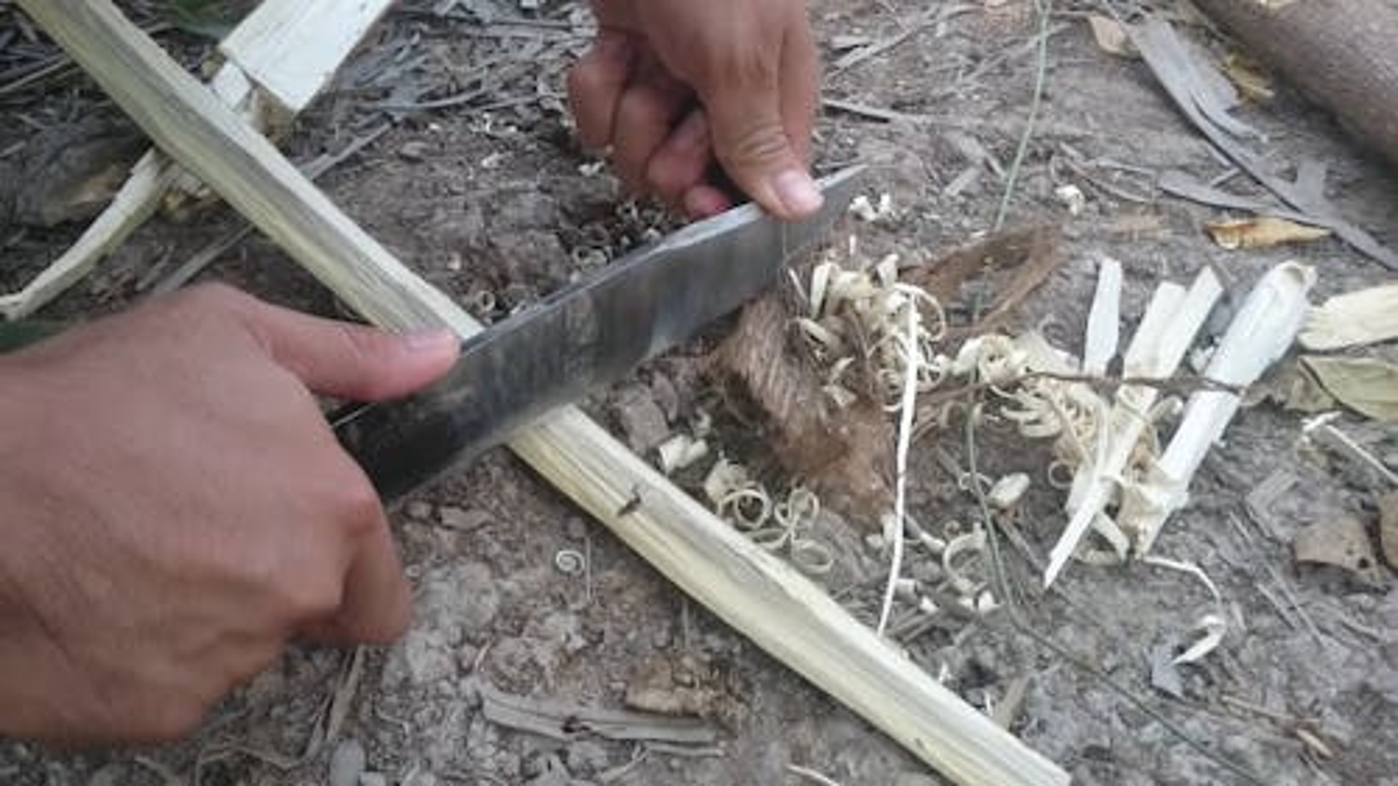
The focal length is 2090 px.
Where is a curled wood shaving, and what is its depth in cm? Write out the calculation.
Location: (1206, 622)
Endpoints: (1178, 560), (1209, 653)
Span in pixels = √((1209 - 1178)² + (653 - 560)²) = 98 px
Physical span ≈ 3.9 cm
Distance = focal length × physical span / span in pixels = 2090 × 3.9 / 98 = 83.2 cm
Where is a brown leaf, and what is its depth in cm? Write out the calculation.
Location: (809, 415)
Endpoints: (739, 323), (884, 510)
Span in pixels = √((884 - 739)² + (510 - 323)²) = 237 px
Physical span ≈ 9.9 cm
Distance = focal length × physical span / span in pixels = 2090 × 9.9 / 237 = 87.3 cm
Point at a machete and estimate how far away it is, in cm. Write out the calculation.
Location: (582, 342)
Endpoints: (359, 460), (856, 186)
Span in pixels = √((856 - 359)² + (460 - 186)²) = 568 px
Physical span ≈ 22.9 cm
Distance = focal length × physical span / span in pixels = 2090 × 22.9 / 568 = 84.3 cm
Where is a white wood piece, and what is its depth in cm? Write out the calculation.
Location: (1136, 401)
Endpoints: (1047, 586), (1203, 269)
Span in pixels = √((1203 - 1047)² + (586 - 269)²) = 353 px
Physical span ≈ 15.7 cm
Distance = focal length × physical span / span in pixels = 2090 × 15.7 / 353 = 93.0 cm
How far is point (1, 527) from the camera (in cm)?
67.4
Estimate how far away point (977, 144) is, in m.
1.056
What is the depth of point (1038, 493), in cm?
88.7
